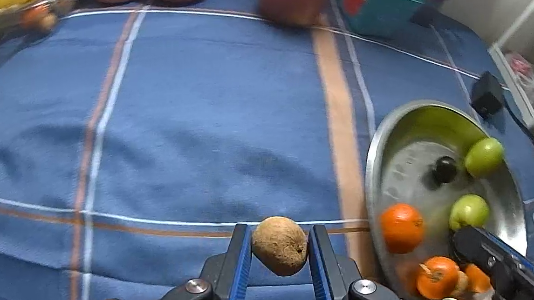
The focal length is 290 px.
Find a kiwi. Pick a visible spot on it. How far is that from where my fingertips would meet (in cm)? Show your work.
Where the fingertips would meet: pixel (275, 231), depth ≈ 13.1 cm
Kiwi: pixel (277, 239), depth ≈ 11.4 cm
Ahead = object depth - fingertip depth = 11.4 - 13.1 = -1.7 cm
Right of the fingertips ≈ 0.1 cm
Down from the fingertips ≈ -0.1 cm
Distance = √(ahead² + right² + down²) = √((-1.7)² + 0.1² + (-0.1)²) = 1.7 cm
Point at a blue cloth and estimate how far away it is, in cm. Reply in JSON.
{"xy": [84, 163], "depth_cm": 18.5}
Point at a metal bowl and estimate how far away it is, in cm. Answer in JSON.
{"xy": [420, 132], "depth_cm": 27.3}
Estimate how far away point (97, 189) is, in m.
0.180
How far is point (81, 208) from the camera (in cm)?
17.1
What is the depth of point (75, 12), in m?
0.243
